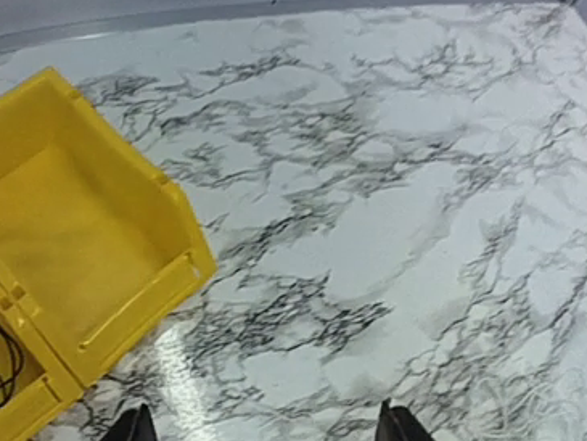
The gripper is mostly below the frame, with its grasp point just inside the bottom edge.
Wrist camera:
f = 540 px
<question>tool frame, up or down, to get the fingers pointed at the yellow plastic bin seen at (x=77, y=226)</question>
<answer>down</answer>
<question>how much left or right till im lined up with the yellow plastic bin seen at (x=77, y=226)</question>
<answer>13.6 cm left</answer>
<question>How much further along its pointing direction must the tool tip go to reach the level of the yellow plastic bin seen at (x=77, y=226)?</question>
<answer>26.2 cm</answer>
